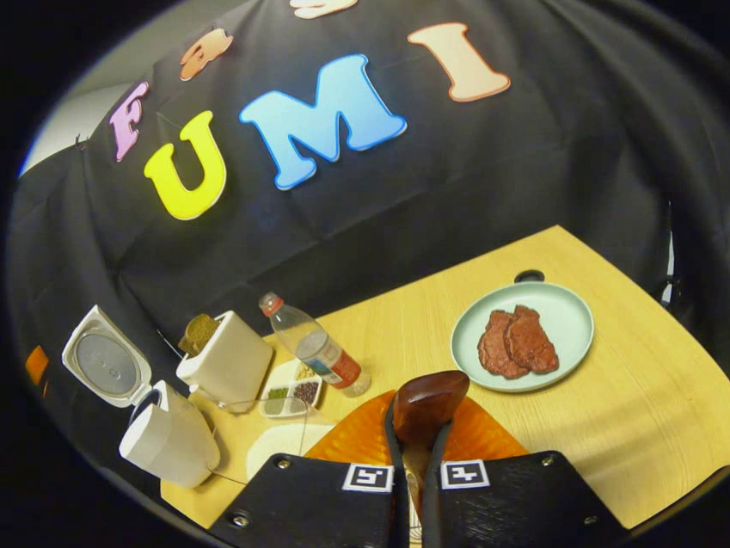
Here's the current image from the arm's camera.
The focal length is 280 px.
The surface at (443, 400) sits 3.5 inches from the camera.
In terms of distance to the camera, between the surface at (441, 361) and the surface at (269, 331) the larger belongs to the surface at (269, 331).
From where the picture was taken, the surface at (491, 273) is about 19.6 inches away.
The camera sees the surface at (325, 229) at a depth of 26.2 inches.
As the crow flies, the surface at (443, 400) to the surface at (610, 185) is 28.0 inches.
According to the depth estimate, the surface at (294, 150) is 23.2 inches from the camera.
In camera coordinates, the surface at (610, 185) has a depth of 17.0 inches.
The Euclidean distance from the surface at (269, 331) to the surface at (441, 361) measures 24.6 inches.
